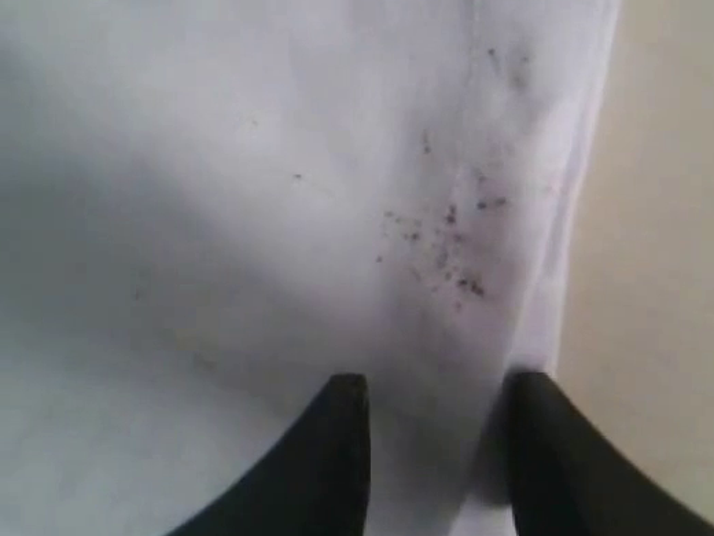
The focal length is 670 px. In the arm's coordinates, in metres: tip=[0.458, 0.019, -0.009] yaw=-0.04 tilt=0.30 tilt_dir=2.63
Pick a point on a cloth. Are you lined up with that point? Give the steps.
Cloth: pixel (293, 155)
Going straight down, the gripper lands at: (452, 409)
Error right in the picture ≈ -0.034 m
Error up in the picture ≈ 0.046 m
Picture right, in the arm's axes = (cos(yaw), sin(yaw)) = (cos(-0.04), sin(-0.04)) = (0.999, -0.040)
Picture up, in the arm's axes = (-sin(yaw), cos(yaw)) = (0.040, 0.999)
Move = error right * picture right + error up * picture up = -0.034 * (0.999, -0.040) + 0.046 * (0.040, 0.999) = (-0.032, 0.047) m
Goal = tip + move = (0.458, 0.019) + (-0.032, 0.047) = (0.426, 0.066) m
Distance to move = sqrt((-0.032)^2 + 0.047^2) = 0.057 m
Lined up (within 0.02 m)? 0.057 >= 0.02, so no
